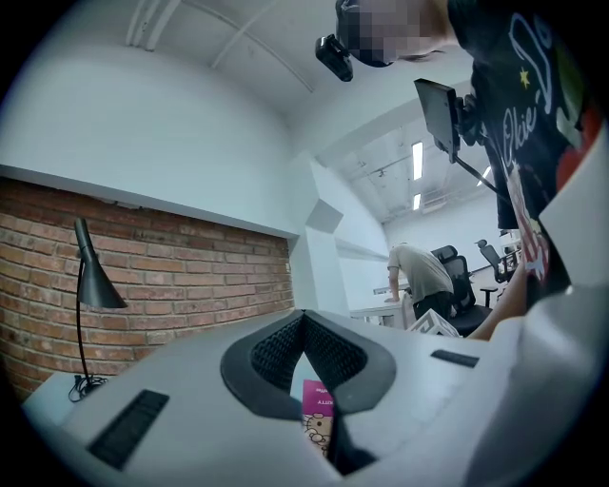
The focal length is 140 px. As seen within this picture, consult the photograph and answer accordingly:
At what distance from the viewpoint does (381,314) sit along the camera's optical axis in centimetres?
106.4

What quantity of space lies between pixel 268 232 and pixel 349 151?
1.054 meters

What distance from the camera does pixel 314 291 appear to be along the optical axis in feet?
2.841

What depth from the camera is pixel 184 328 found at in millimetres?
423

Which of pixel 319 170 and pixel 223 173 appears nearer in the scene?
pixel 223 173

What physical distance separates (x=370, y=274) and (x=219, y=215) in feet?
9.200

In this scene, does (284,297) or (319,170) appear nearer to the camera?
(284,297)

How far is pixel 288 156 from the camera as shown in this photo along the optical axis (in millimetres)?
1296

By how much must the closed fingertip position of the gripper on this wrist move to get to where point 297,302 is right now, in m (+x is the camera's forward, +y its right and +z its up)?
(0.820, -0.055, -0.385)

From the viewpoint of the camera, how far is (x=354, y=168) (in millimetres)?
2829

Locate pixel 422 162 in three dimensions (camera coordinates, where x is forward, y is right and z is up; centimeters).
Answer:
(224.3, 241.1, 157.8)

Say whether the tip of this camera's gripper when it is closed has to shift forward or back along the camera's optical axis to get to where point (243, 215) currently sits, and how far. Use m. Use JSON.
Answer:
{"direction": "forward", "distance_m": 0.579}

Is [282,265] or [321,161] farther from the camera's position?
[321,161]

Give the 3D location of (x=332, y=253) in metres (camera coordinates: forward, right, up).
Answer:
(1.183, 0.237, -0.121)

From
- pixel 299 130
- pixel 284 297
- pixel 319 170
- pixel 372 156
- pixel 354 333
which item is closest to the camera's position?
pixel 354 333

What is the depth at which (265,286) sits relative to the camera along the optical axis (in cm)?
81.1

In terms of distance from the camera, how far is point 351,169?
9.362 ft

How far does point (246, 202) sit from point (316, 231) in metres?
0.563

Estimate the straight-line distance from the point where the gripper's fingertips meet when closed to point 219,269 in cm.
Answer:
68.1

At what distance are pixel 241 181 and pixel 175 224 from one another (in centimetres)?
41.1

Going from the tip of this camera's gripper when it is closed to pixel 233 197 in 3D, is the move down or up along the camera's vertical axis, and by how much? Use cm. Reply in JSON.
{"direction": "up", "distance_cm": 26.6}

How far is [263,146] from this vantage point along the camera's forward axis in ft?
3.346

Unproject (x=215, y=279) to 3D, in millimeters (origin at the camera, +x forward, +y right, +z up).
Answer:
(604, -420, -191)

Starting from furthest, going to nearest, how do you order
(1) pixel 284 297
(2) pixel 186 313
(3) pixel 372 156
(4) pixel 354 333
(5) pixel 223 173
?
1. (3) pixel 372 156
2. (1) pixel 284 297
3. (5) pixel 223 173
4. (2) pixel 186 313
5. (4) pixel 354 333

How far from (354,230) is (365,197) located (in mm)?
2306

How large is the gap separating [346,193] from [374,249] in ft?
4.439

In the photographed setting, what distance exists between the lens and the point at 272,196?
92.0 centimetres
